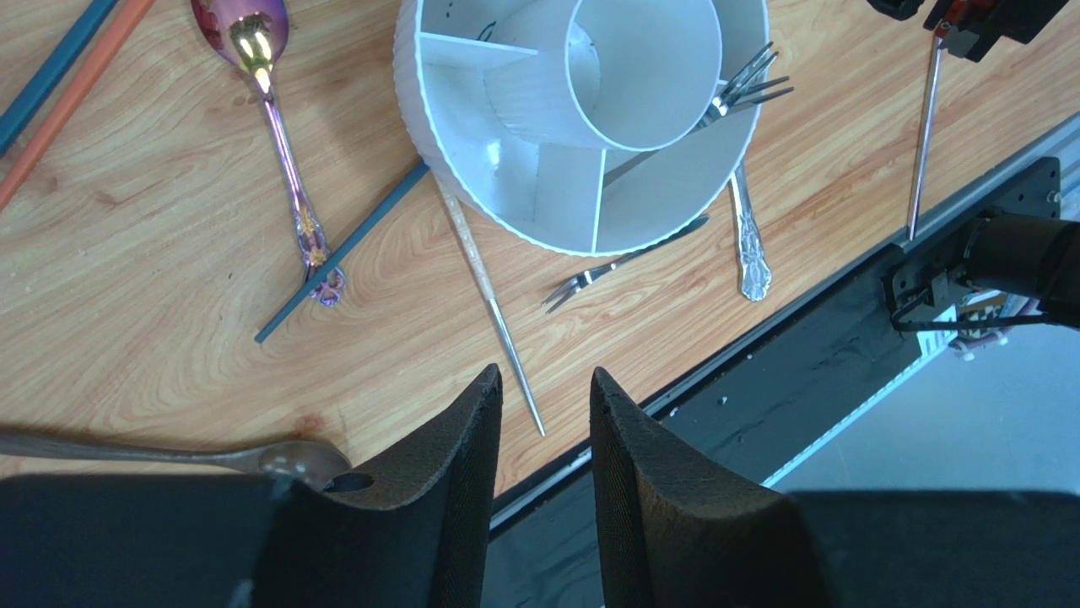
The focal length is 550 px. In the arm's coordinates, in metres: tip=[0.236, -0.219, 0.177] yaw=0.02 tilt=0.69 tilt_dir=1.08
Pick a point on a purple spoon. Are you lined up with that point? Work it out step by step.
Purple spoon: pixel (253, 30)
Spot straight below the gripper: (432, 262)
Offset right in the image ≈ -0.074 m
Offset up in the image ≈ 0.109 m
Image right, in the arm's axes = (cos(yaw), sin(yaw)) = (cos(0.02), sin(0.02)) = (1.000, 0.020)
Image up, in the arm's axes = (-sin(yaw), cos(yaw)) = (-0.020, 1.000)
Move = offset right × image right + offset up × image up = -0.074 × (1.000, 0.020) + 0.109 × (-0.020, 1.000) = (-0.076, 0.108) m
Target = tip + move = (0.236, -0.219) + (-0.076, 0.108) = (0.160, -0.111) m
Distance to move = √((-0.076)² + 0.108²) = 0.132 m
Lined up (within 0.02 m)? 0.132 ≥ 0.02, so no
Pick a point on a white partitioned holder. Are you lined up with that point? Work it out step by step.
White partitioned holder: pixel (523, 170)
Spot straight below the gripper: (432, 262)
Offset right in the image ≈ 0.042 m
Offset up in the image ≈ 0.050 m
Image right, in the arm's axes = (cos(yaw), sin(yaw)) = (cos(0.02), sin(0.02)) = (1.000, 0.020)
Image up, in the arm's axes = (-sin(yaw), cos(yaw)) = (-0.020, 1.000)
Move = offset right × image right + offset up × image up = 0.042 × (1.000, 0.020) + 0.050 × (-0.020, 1.000) = (0.041, 0.051) m
Target = tip + move = (0.236, -0.219) + (0.041, 0.051) = (0.277, -0.168) m
Distance to move = √(0.041² + 0.051²) = 0.065 m
Lined up (within 0.02 m)? 0.065 ≥ 0.02, so no
